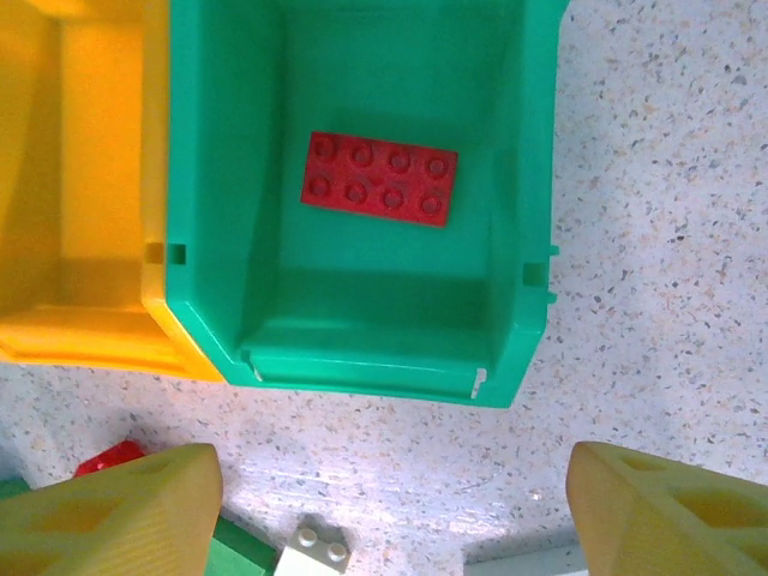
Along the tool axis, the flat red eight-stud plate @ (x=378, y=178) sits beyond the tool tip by 5 in.
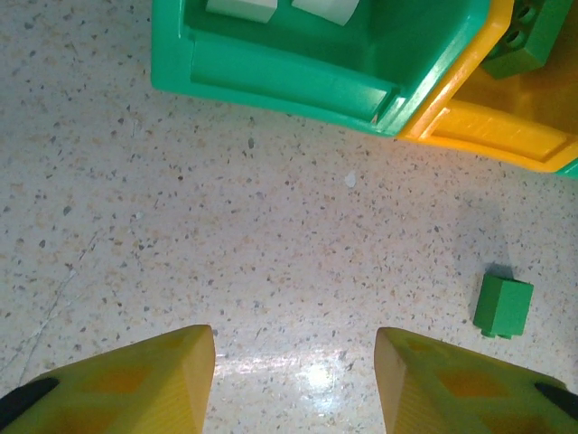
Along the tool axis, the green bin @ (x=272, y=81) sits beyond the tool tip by 4 in.
